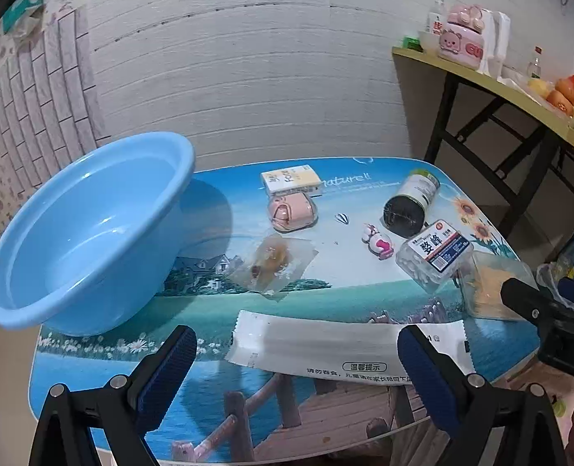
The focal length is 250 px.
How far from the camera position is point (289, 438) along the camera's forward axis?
12.1cm

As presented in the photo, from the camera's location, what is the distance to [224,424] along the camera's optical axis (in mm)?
128

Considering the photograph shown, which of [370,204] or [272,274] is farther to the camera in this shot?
[370,204]

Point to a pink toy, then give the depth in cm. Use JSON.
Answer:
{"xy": [378, 240], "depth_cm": 22.3}

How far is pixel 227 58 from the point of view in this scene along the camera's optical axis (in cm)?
56.8

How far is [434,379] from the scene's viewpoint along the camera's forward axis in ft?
0.209

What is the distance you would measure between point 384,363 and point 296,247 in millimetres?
134

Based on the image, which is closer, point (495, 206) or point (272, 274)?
point (272, 274)

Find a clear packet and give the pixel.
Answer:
(271,263)

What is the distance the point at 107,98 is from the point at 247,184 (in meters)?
0.663

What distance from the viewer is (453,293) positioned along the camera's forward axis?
19.8 centimetres

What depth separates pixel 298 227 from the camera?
25.8cm

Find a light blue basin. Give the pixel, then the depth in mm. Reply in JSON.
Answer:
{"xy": [80, 236], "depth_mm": 252}

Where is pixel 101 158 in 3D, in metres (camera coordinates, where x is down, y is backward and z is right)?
(-0.103, -0.254, -0.241)

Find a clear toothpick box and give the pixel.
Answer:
(491, 290)

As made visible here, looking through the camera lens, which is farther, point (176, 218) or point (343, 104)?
point (343, 104)

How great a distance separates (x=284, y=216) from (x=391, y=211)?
0.110m

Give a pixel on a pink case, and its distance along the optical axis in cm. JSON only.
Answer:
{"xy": [291, 214], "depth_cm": 24.7}

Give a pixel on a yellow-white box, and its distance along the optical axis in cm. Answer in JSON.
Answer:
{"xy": [291, 179], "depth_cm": 29.5}

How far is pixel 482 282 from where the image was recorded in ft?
0.655

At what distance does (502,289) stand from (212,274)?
0.234m

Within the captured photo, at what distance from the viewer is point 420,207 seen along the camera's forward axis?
0.222 m

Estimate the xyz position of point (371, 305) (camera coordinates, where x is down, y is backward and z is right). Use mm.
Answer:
(59, -195, 70)
